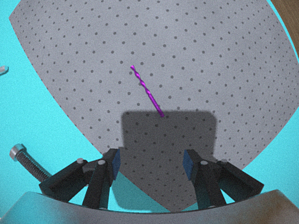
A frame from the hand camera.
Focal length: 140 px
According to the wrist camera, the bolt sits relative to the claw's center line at 30 millimeters down.
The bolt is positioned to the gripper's left.
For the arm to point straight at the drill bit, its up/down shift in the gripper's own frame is 49 millimeters up.
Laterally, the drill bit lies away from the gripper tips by 3 millimeters left.
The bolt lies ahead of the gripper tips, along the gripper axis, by 10 millimeters.
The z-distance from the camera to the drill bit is 116 millimeters.
